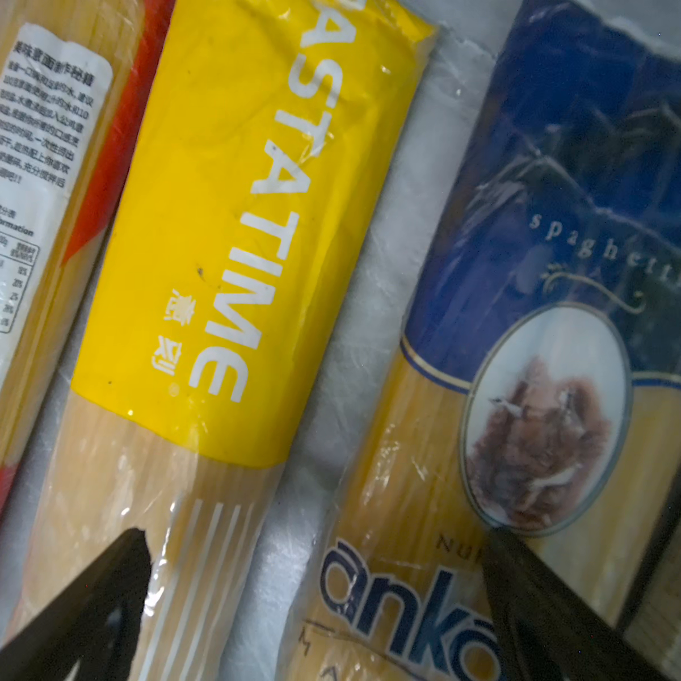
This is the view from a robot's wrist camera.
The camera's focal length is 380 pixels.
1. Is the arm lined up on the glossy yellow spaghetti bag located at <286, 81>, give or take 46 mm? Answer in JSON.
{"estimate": false}
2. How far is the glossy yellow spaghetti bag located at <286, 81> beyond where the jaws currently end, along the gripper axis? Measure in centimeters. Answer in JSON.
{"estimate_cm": 6.9}
